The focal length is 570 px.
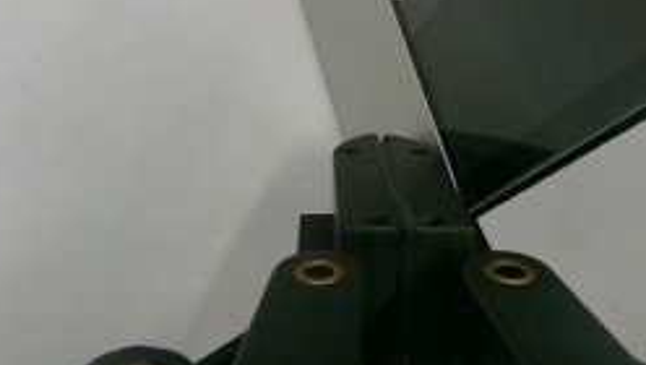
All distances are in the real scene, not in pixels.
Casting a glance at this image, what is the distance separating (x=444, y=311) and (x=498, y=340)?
0.018 meters

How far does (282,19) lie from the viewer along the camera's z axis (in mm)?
139

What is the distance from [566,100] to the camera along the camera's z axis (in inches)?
2.91

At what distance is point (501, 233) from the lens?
0.124m

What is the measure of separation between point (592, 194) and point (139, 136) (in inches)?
4.13

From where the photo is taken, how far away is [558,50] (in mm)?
76

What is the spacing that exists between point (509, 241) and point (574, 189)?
0.078 feet

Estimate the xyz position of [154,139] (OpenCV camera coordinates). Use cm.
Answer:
(-3.5, -0.9, 12.2)

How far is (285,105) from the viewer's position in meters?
0.130

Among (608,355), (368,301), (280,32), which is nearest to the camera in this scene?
(608,355)

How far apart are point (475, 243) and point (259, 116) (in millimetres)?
61

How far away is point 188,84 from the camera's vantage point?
128mm

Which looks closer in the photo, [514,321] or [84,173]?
[514,321]

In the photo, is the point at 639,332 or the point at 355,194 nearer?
the point at 355,194

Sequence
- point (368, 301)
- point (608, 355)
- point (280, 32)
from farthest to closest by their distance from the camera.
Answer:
point (280, 32) > point (368, 301) > point (608, 355)

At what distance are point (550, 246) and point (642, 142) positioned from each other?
4.2cm

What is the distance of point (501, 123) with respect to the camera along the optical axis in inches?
3.35

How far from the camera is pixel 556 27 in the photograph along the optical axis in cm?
7.6

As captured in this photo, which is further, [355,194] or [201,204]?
[201,204]

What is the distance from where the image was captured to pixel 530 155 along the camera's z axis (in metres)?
0.080

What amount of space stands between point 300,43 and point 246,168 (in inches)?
1.39

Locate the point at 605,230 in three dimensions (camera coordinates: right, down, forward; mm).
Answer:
(67, 11, 130)

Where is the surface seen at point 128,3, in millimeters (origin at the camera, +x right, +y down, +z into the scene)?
(-45, -41, 134)
